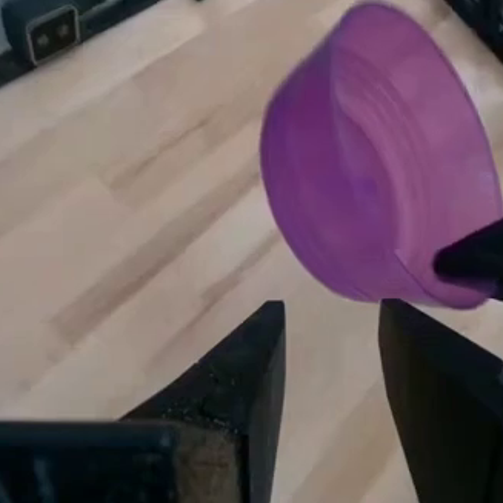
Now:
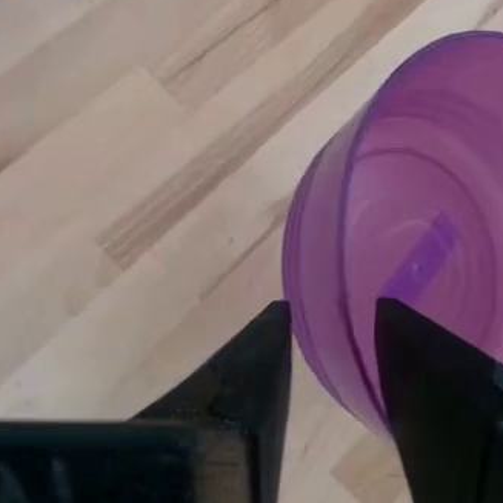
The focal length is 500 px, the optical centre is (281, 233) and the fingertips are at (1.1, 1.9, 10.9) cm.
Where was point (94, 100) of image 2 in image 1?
[51, 201]
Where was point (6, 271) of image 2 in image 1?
out of view
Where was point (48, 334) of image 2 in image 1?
[3, 404]
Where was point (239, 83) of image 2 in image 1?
[176, 188]
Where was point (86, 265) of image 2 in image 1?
[39, 344]
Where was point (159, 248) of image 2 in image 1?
[105, 328]
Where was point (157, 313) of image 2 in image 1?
[103, 386]
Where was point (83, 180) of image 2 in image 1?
[39, 269]
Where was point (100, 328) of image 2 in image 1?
[50, 402]
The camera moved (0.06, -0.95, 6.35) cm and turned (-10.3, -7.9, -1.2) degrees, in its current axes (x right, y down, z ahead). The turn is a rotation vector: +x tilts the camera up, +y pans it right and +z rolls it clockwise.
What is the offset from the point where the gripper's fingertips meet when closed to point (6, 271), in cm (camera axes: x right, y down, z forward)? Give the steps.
In image 1: out of view, so can't triangulate
Estimated depth ≈ 29.4 cm
Right of the camera = (x − centre x) × depth / focal length = (6 − 281) × 29.4 / 500 = -16.2 cm
Down from the camera = (y − centre y) × depth / focal length = (271 − 233) × 29.4 / 500 = 2.2 cm
Offset = (right, down, depth) − fingertips = (-16.2, 2.2, 29.4) − (1.1, 1.9, 10.9) = (-17.3, 0.3, 18.5) cm
Is that point where the fingertips would close? no
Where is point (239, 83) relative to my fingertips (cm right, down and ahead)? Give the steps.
In image 1: (176, 188)
Lens distortion: small, but the shift is too small to rely on once the turn is undone
Estimated depth ≈ 34.3 cm
Right of the camera = (x − centre x) × depth / focal length = (239 − 281) × 34.3 / 500 = -2.9 cm
Down from the camera = (y − centre y) × depth / focal length = (83 − 233) × 34.3 / 500 = -10.3 cm
Offset = (right, down, depth) − fingertips = (-2.9, -10.3, 34.3) − (1.1, 1.9, 10.9) = (-4.0, -12.2, 23.4) cm
Is that point where the fingertips would close? no
